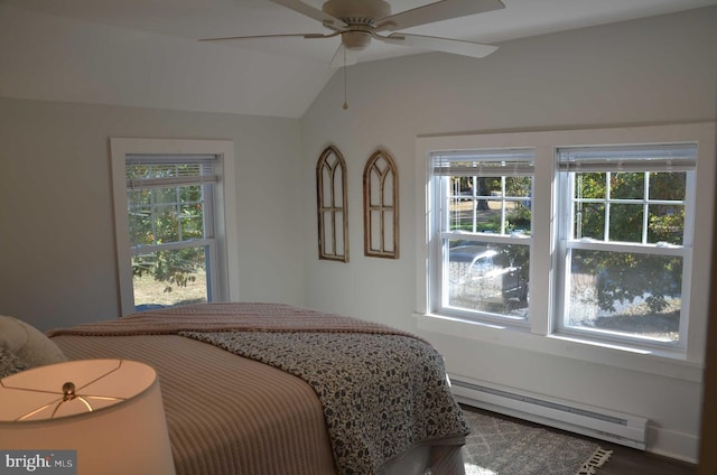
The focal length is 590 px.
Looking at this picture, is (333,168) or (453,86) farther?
(333,168)

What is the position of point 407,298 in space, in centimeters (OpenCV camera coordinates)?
(36, 45, 434)

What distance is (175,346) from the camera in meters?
2.60

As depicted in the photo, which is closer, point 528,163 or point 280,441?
point 280,441

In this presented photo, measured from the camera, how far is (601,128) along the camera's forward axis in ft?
10.8

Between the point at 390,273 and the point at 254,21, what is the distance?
209 centimetres

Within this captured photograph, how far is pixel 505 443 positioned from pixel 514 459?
0.66ft

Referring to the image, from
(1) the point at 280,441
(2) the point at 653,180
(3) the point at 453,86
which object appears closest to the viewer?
(1) the point at 280,441

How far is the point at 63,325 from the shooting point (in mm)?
3496

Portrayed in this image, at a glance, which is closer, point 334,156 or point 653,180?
point 653,180

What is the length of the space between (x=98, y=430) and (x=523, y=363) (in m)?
3.22

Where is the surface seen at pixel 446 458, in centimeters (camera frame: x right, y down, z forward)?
(39, 98, 261)

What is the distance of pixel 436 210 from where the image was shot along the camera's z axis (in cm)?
417

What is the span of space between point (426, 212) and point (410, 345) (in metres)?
1.61

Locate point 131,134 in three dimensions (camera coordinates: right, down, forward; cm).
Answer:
(-144, -65, 374)

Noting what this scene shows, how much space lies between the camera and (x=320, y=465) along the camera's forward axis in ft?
6.87

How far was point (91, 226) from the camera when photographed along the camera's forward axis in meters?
3.58

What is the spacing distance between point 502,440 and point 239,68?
2.91 meters

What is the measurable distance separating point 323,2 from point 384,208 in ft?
6.23

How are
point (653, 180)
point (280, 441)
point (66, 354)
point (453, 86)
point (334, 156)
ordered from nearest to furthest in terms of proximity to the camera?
point (280, 441)
point (66, 354)
point (653, 180)
point (453, 86)
point (334, 156)

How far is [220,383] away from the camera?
214cm

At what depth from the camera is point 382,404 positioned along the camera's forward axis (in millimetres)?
2357

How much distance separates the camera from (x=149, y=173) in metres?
3.95
